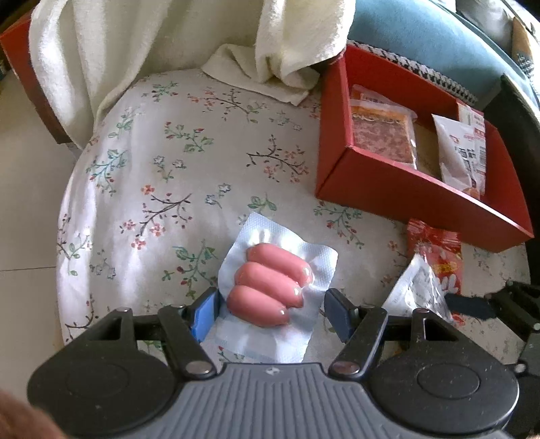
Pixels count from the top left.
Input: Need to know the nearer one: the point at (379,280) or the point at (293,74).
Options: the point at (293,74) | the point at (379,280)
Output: the point at (379,280)
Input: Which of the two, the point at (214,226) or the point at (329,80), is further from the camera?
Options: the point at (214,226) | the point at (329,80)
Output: the point at (329,80)
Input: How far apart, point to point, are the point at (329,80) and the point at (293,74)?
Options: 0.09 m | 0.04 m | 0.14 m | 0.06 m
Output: 0.04 m
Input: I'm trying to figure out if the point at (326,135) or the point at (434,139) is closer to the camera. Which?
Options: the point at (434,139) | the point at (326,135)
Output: the point at (326,135)
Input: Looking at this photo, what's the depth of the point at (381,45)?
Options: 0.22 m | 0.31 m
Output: 0.22 m
